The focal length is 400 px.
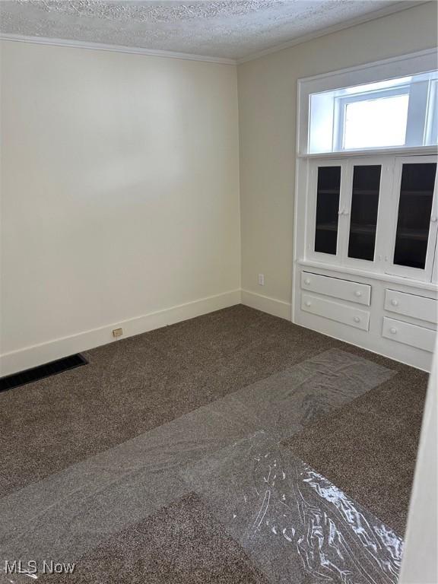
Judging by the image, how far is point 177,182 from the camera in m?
3.74

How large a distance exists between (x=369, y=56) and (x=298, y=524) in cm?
298

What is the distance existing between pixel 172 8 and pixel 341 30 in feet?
4.30

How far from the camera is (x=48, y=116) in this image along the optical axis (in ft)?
9.68

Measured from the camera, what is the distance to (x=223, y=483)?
2.02 m

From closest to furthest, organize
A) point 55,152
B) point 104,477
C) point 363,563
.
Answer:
1. point 363,563
2. point 104,477
3. point 55,152

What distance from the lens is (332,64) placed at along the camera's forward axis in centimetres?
307

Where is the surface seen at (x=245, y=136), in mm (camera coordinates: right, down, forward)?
(266, -1530, 3945)

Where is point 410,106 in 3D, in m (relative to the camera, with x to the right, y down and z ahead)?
(1.32, -1.29, 2.78)

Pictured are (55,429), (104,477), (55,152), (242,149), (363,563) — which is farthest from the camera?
(242,149)

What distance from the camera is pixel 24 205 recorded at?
9.76ft

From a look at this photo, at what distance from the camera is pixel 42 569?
1614 mm

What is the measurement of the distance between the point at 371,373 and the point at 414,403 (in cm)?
41

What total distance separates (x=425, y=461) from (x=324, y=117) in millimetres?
3330

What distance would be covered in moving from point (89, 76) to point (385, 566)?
3521 mm

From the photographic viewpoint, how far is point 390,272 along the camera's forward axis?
3082 millimetres

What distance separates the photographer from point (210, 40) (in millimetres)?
3107

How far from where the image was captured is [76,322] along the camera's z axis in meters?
3.42

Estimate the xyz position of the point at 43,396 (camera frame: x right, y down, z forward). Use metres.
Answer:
(-1.24, 0.74, 2.84)

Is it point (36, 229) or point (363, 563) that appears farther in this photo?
point (36, 229)

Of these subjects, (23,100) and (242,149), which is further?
(242,149)

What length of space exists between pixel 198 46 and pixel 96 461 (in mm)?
3137

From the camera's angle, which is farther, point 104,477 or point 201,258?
point 201,258
